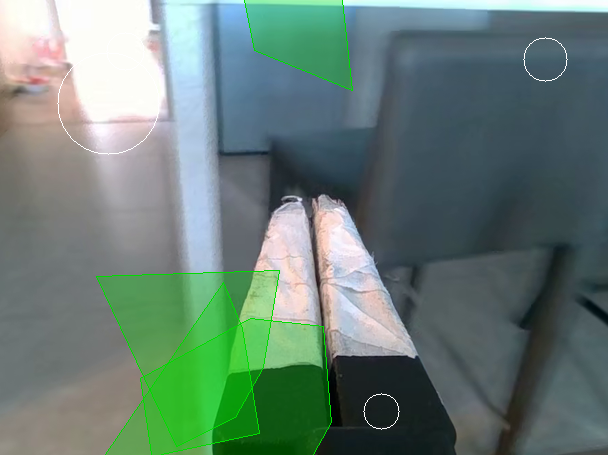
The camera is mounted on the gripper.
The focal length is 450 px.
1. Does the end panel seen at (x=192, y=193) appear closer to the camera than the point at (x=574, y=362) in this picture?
yes
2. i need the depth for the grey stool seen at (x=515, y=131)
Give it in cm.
50.5
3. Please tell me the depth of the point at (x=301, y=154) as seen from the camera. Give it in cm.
75.9
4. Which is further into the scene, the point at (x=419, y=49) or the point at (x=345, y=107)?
point at (x=345, y=107)
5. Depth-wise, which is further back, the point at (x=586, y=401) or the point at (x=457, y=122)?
point at (x=586, y=401)
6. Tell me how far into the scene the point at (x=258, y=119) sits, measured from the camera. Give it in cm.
219.0
